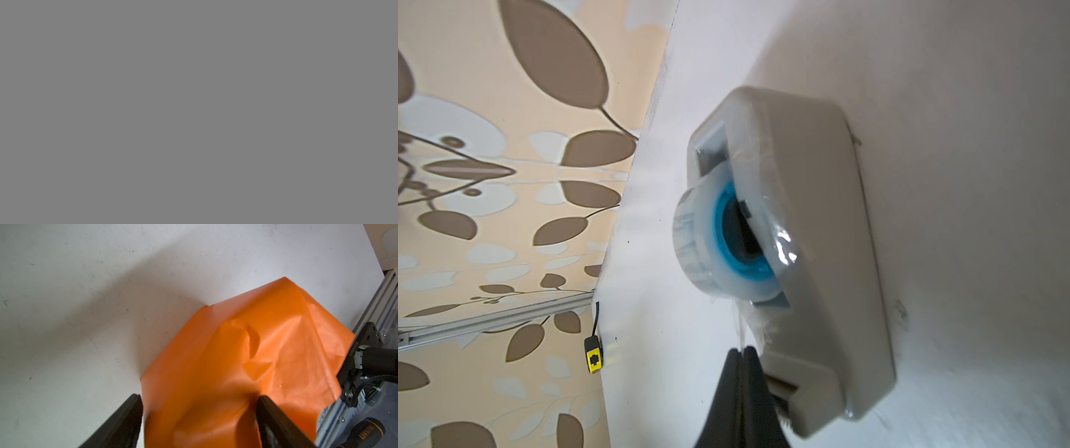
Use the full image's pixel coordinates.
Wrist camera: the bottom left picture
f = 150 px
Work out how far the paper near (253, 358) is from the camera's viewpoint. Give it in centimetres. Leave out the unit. 9.0
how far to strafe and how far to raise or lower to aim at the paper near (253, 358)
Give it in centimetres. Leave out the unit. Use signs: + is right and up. 3.2, 2.7
